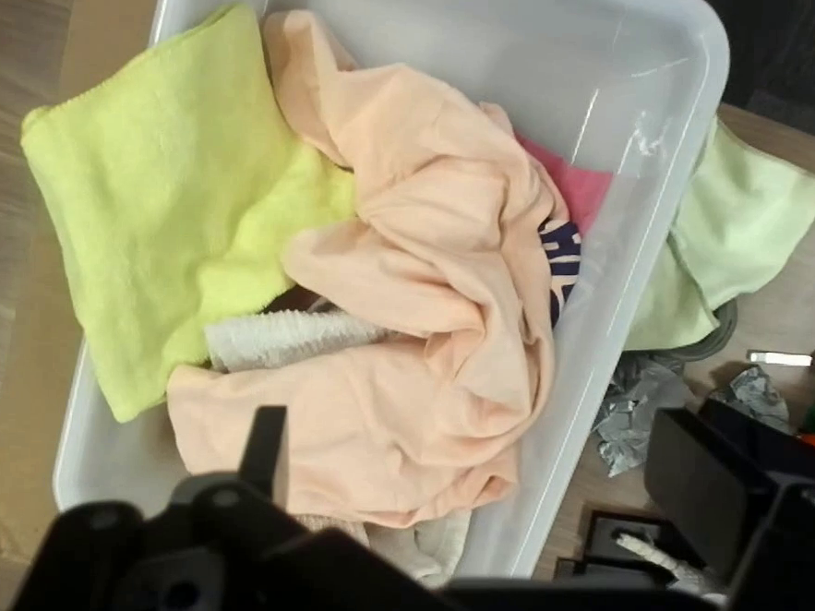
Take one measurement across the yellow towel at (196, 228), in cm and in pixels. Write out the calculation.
Real span ≈ 13.4 cm
Edges: (113, 74), (244, 316)
Apparent span = √((244 - 113)² + (316 - 74)²) = 275 px
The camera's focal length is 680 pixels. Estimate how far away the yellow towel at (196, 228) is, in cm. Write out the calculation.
Depth = focal length × real span / apparent span = 680 × 13.4 / 275 = 33.1 cm
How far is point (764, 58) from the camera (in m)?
1.33
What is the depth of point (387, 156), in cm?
38.2
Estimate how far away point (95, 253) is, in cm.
31.7
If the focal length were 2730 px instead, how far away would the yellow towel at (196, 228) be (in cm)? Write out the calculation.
Depth = focal length × real span / apparent span = 2730 × 13.4 / 275 = 133.0 cm
